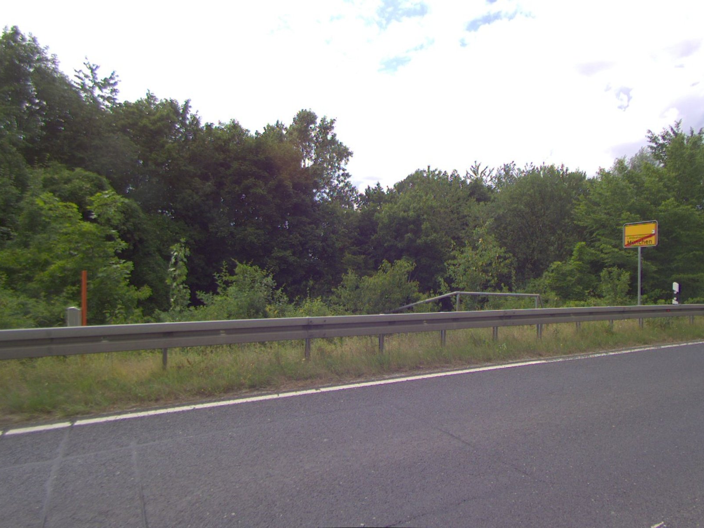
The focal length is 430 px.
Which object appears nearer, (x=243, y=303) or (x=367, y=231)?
(x=243, y=303)

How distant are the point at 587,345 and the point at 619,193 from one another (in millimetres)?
12353

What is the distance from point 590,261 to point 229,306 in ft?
57.7

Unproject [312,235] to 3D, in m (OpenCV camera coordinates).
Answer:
(-2.45, -1.71, 27.14)

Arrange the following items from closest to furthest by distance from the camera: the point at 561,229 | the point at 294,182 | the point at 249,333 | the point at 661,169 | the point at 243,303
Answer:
the point at 249,333 → the point at 243,303 → the point at 661,169 → the point at 561,229 → the point at 294,182

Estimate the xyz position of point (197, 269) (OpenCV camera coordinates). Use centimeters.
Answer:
(-905, 34, 2592)

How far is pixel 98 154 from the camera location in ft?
79.2

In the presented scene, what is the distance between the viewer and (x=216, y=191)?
27.9 metres

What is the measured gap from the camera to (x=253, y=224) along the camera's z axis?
2596 cm

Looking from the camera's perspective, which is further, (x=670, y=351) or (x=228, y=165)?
(x=228, y=165)

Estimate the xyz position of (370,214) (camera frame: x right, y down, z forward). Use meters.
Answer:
(1.28, -3.30, 29.98)

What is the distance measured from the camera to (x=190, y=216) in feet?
94.6

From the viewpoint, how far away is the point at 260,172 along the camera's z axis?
26704 millimetres

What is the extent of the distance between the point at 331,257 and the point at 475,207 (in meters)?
10.3

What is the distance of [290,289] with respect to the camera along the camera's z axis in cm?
3695

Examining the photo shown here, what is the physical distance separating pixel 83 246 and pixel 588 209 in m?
19.6

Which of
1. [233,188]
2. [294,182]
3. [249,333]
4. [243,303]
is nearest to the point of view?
[249,333]

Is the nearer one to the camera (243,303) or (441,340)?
(441,340)

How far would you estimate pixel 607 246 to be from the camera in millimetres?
17305

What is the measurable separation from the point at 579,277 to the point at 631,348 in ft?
35.5

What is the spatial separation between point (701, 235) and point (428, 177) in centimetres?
1702

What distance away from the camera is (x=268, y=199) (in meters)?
26.4

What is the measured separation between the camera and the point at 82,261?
34.3ft
